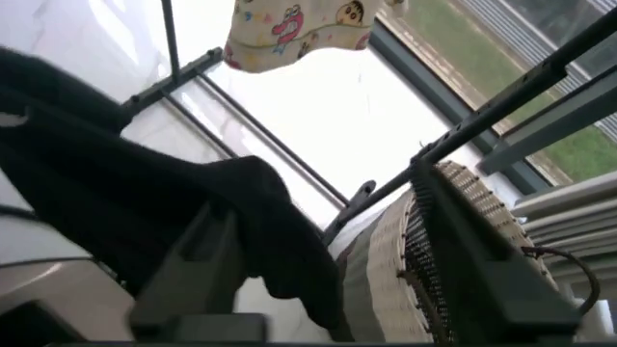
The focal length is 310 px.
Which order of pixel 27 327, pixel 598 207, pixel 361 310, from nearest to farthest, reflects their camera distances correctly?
pixel 27 327
pixel 361 310
pixel 598 207

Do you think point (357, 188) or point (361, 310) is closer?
point (361, 310)

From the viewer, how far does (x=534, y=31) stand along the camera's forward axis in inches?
39.57

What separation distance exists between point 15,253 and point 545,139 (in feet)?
5.116

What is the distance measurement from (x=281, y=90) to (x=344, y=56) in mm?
331

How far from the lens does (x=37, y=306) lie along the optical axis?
497mm

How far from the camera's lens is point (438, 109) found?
128.9 cm

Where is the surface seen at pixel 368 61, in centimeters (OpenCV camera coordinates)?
(25.4, -45.3, 126.9)

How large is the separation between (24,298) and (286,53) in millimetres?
584

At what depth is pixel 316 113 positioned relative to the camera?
43.16 inches

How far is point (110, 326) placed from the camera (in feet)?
1.688

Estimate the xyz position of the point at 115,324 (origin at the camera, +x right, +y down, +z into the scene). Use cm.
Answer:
(-32.1, 25.5, 51.8)

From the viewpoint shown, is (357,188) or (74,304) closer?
(74,304)

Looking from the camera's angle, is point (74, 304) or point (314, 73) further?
point (314, 73)

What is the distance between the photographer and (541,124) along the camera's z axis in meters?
1.071

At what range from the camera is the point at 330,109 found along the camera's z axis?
112.0 centimetres

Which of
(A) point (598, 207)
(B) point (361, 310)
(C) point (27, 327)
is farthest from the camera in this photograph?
(A) point (598, 207)

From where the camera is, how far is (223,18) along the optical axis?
115.6 centimetres

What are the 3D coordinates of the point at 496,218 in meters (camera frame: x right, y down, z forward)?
(0.422, 0.102, 0.690)

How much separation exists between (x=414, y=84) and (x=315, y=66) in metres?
0.428

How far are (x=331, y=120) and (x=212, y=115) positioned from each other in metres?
0.400

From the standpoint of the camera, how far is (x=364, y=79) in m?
1.223

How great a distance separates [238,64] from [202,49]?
0.656 metres
